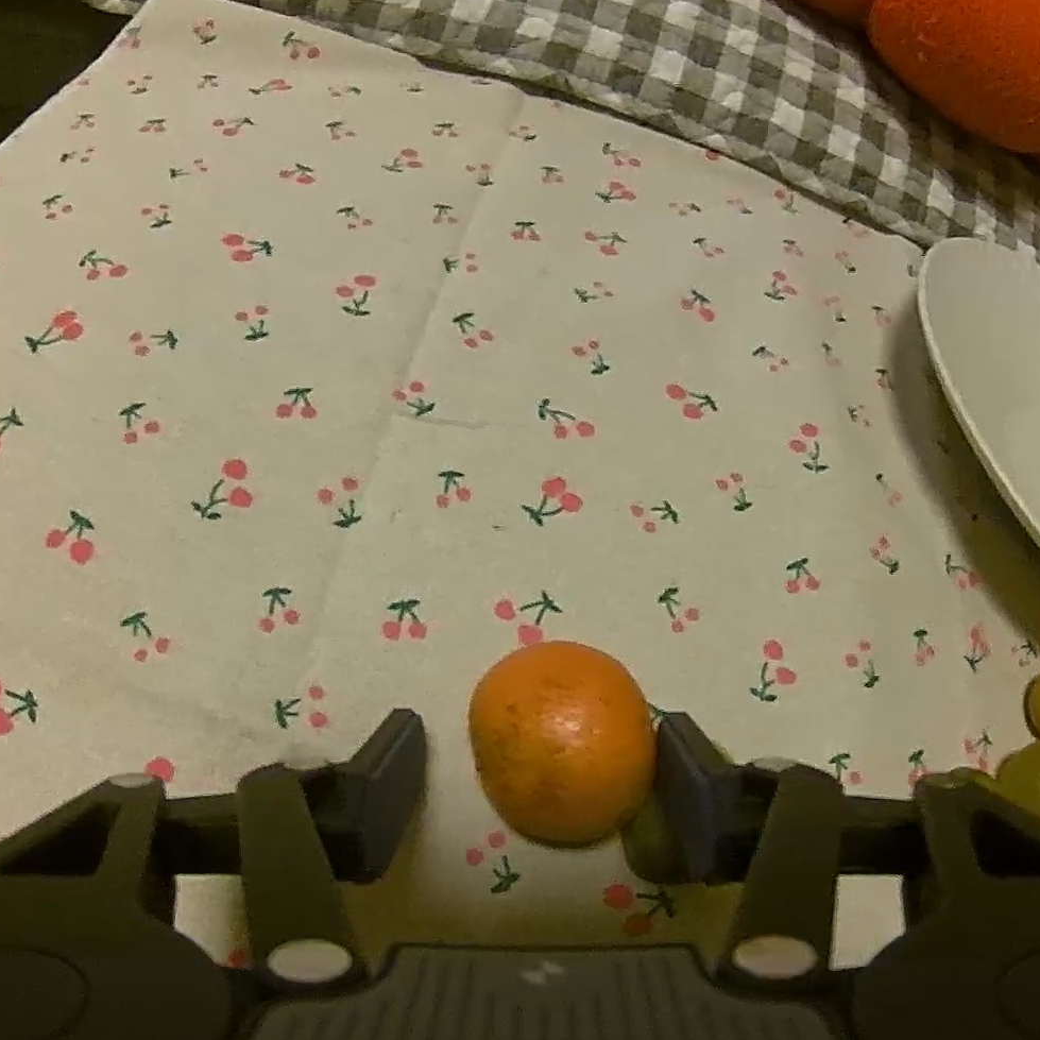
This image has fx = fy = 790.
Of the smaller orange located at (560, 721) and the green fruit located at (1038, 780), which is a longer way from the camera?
the green fruit
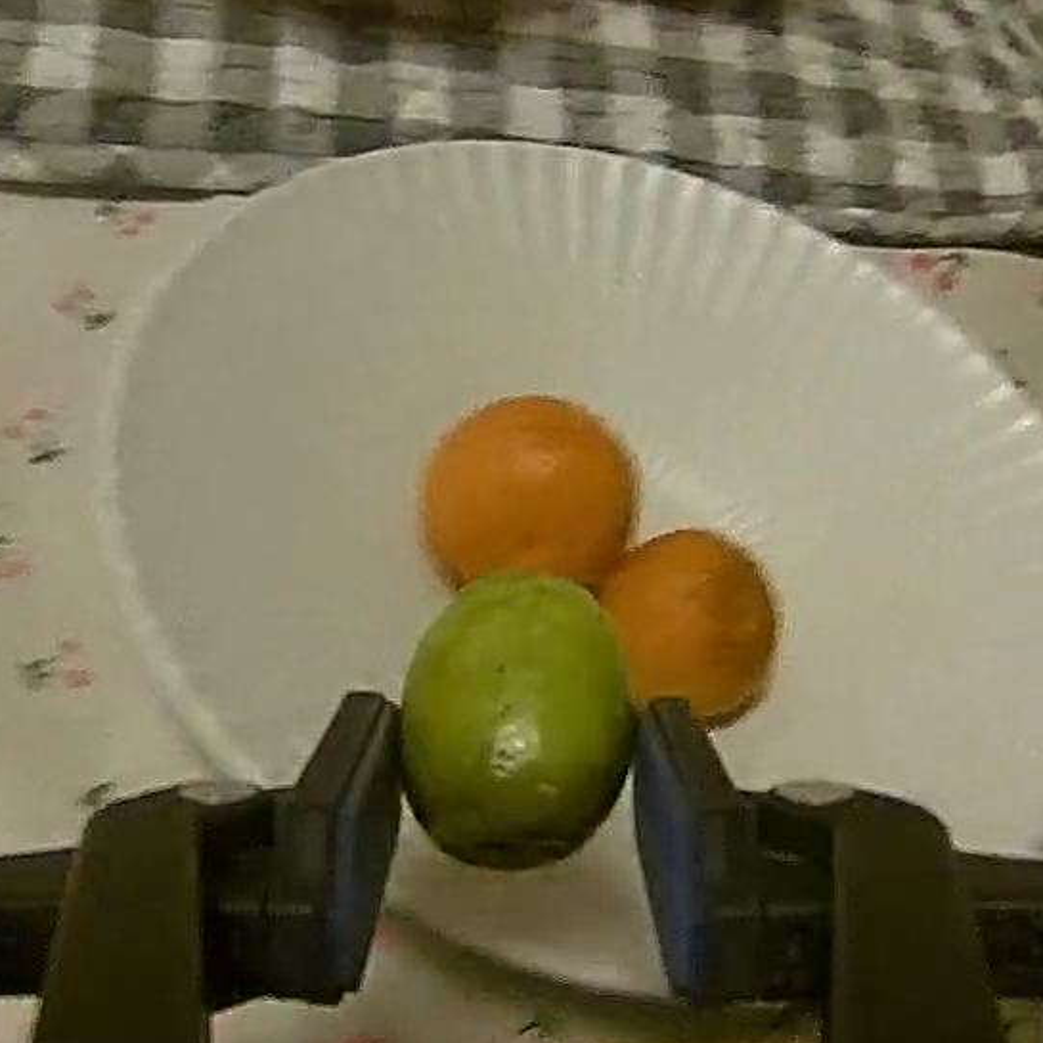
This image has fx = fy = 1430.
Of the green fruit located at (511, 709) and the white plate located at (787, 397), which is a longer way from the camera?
the white plate
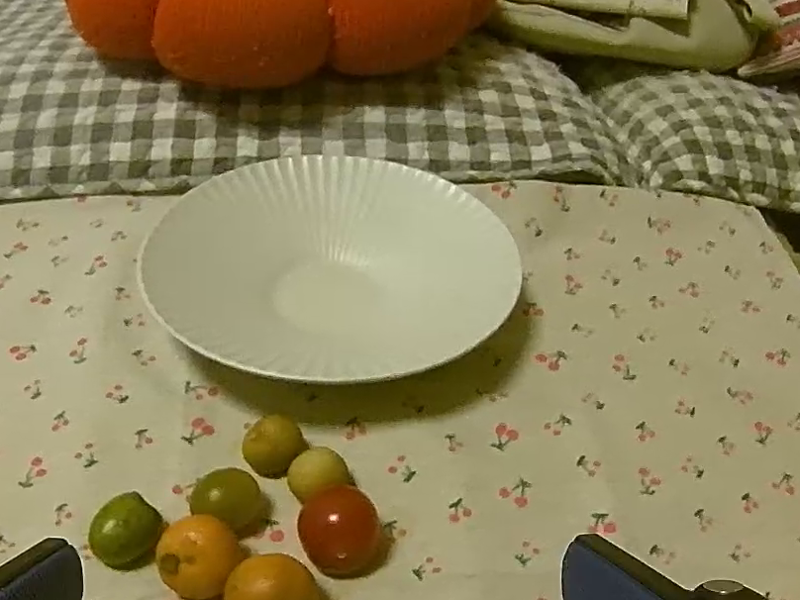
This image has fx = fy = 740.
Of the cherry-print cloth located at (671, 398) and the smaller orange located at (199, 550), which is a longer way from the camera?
the cherry-print cloth
